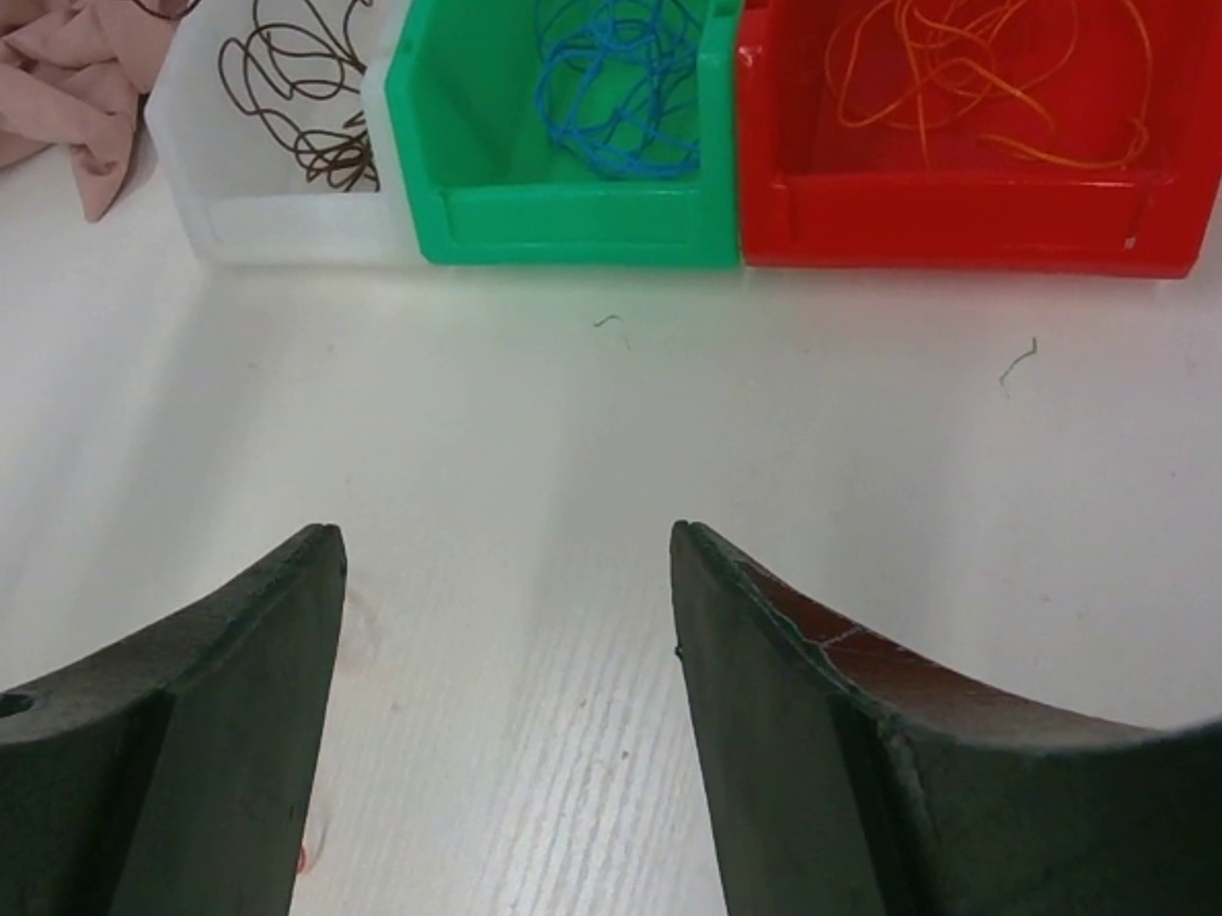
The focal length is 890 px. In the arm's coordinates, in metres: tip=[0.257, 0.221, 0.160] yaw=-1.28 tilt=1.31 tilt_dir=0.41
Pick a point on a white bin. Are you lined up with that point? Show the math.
White bin: pixel (263, 218)
Where the gripper would land if lowered vertically: (707, 660)
Gap right in the image ≈ -0.160 m
Gap up in the image ≈ 0.186 m
Image right, in the arm's axes = (cos(yaw), sin(yaw)) = (cos(-1.28), sin(-1.28)) = (0.287, -0.958)
Image up, in the arm's axes = (-sin(yaw), cos(yaw)) = (0.958, 0.287)
Move = gap right × image right + gap up × image up = -0.160 × (0.287, -0.958) + 0.186 × (0.958, 0.287) = (0.132, 0.207) m
New position = tip + move = (0.257, 0.221) + (0.132, 0.207) = (0.389, 0.428) m
Distance to move = √(0.132² + 0.207²) = 0.246 m
Lined up (within 0.02 m)? 0.246 ≥ 0.02, so no
